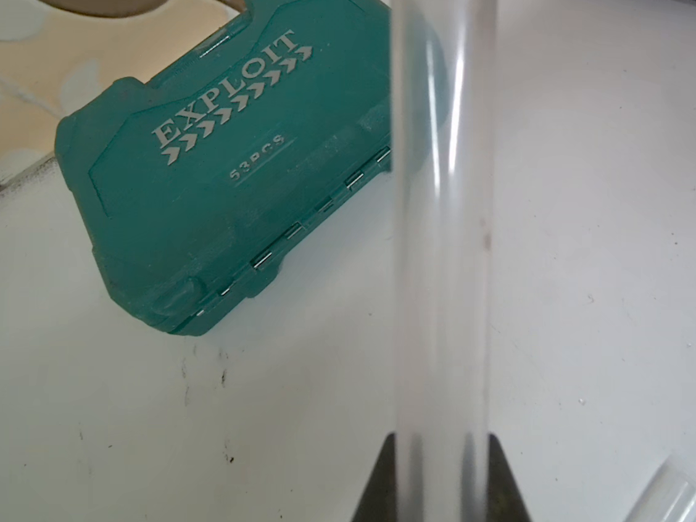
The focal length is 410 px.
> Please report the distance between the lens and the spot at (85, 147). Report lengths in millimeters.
~322 millimeters
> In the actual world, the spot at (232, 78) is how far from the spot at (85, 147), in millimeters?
~107 millimeters
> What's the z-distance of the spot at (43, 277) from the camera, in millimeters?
~373 millimeters
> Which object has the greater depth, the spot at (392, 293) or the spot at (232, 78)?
the spot at (232, 78)
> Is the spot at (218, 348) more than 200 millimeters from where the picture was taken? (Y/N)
Y
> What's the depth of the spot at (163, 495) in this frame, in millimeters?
~274 millimeters
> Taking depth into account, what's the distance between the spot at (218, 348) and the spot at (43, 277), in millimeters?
~167 millimeters
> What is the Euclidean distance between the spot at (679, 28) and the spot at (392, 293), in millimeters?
~277 millimeters
